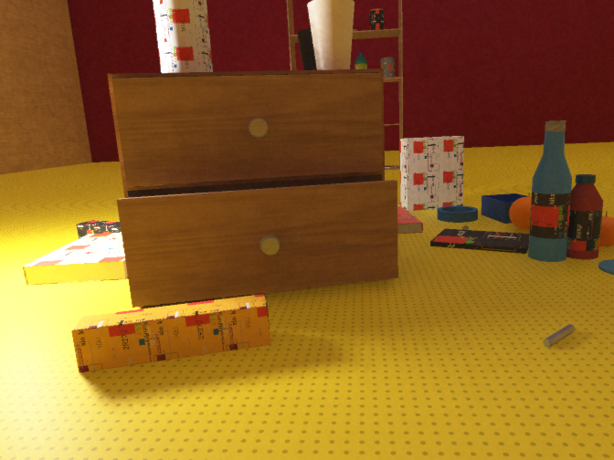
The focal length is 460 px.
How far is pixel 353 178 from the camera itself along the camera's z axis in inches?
36.31

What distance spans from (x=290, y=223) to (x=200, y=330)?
213 millimetres

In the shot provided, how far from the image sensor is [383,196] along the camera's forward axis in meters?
0.663

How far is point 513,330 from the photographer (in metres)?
0.511

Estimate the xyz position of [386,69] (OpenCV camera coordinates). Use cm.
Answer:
(42.7, -85.5, 241.6)

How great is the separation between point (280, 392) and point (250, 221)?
27.7 centimetres

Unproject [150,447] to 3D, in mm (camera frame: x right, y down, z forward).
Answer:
(-121, 168, 359)

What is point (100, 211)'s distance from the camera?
1.541m

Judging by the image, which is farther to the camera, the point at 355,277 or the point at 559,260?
the point at 559,260

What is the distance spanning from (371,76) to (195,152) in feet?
0.947

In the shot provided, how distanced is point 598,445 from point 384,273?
38.8cm

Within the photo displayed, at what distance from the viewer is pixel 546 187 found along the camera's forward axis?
0.727 metres

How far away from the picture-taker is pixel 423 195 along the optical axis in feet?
4.124

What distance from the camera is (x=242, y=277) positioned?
65.5cm

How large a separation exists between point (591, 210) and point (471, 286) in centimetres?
26.4

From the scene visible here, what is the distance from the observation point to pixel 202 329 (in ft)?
1.632

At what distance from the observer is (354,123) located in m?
0.703

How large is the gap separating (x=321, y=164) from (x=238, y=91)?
16.1 cm

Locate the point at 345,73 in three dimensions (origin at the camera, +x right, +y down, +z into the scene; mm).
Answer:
(59, -236, 686)

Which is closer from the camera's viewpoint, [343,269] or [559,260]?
[343,269]
